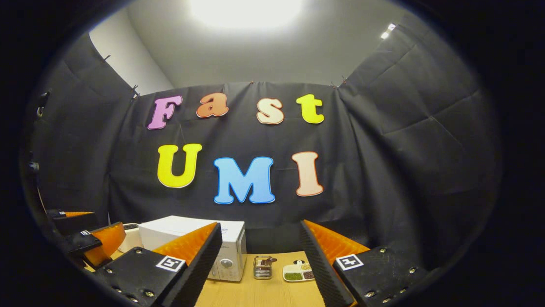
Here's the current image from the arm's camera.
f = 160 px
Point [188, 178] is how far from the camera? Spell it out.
eight hundred twenty-seven millimetres
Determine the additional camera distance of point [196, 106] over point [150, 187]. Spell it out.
two hundred sixty-seven millimetres
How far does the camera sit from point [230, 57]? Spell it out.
two thousand twenty-three millimetres
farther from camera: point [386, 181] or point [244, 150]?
point [244, 150]
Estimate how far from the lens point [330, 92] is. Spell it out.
one thousand two hundred forty millimetres
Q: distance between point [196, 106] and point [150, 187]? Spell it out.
seven hundred thirty-nine millimetres
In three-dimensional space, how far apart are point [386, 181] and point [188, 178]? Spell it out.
one thousand one hundred twenty-eight millimetres
